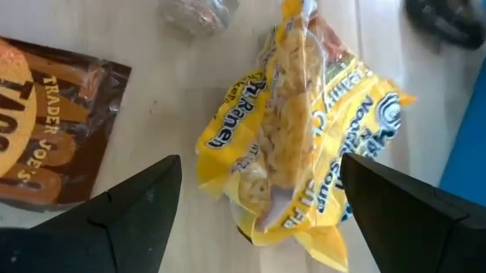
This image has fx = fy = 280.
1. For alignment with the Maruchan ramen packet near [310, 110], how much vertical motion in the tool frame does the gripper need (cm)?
up 1.6cm
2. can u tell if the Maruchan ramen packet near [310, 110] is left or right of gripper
right
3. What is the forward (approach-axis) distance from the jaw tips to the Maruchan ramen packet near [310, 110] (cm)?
2.7cm
